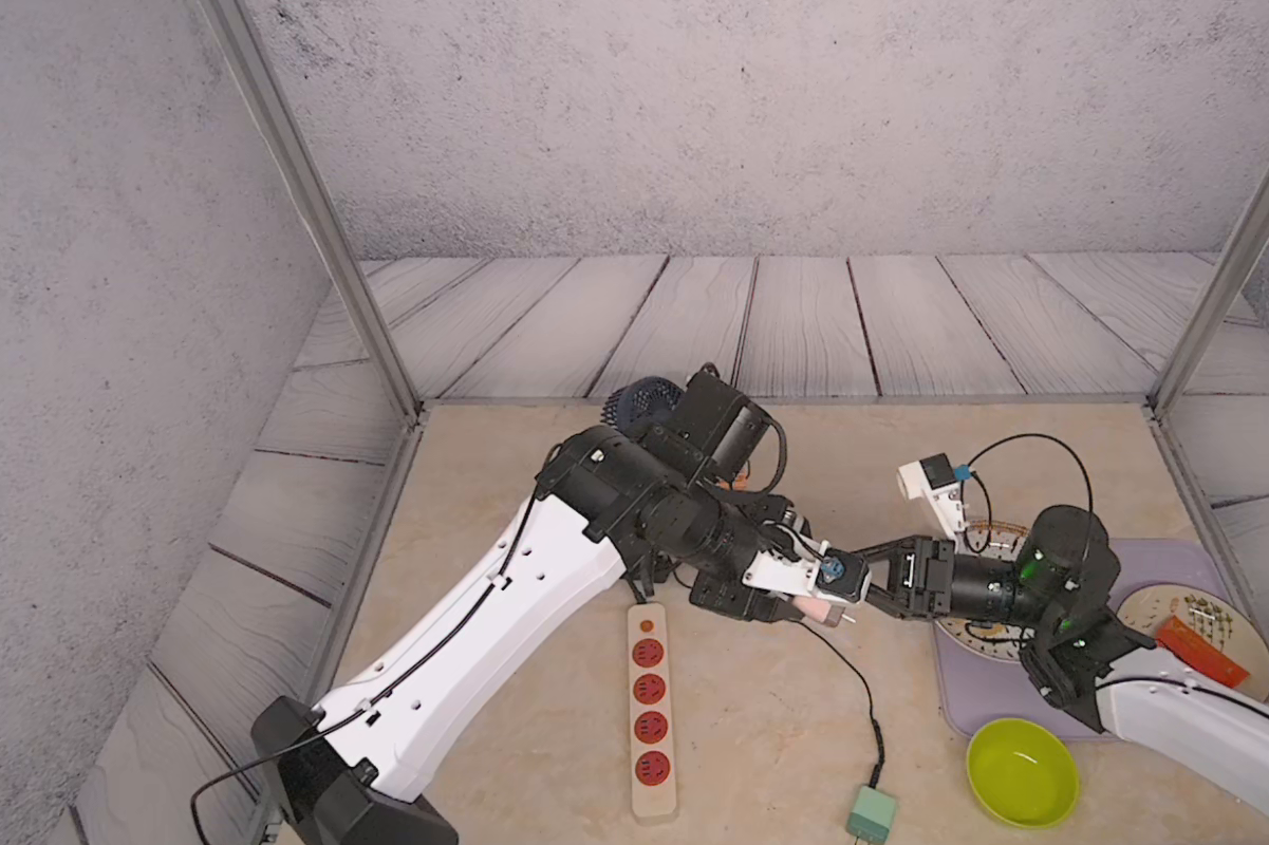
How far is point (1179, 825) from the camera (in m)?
0.832
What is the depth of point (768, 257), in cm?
108.0
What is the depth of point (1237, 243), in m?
1.042
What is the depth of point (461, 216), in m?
1.034
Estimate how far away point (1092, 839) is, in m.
0.829
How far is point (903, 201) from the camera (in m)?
1.013
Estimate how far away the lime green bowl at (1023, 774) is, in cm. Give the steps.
Actual size ≈ 11.5 cm
Opposite edges: (978, 738), (1068, 811)
Size in the image = sqrt((1068 - 978)^2 + (811 - 738)^2) = 116 px
Focal length ≈ 800 px
Depth = focal length * actual size / size in the image = 800 * 11.5 / 116 = 79.3 cm
